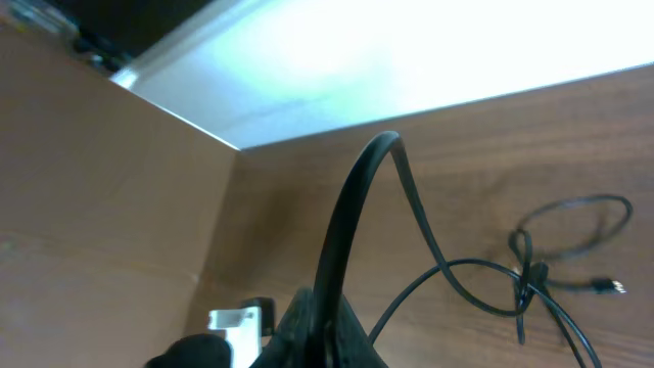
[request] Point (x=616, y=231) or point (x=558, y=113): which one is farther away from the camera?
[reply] point (x=558, y=113)
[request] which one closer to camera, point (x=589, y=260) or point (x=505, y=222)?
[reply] point (x=589, y=260)
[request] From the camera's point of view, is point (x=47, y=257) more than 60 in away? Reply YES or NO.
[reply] NO
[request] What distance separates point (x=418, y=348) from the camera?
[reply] 21.0 in
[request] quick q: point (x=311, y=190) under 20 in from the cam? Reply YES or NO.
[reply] NO
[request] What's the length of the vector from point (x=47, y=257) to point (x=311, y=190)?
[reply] 23.4 in
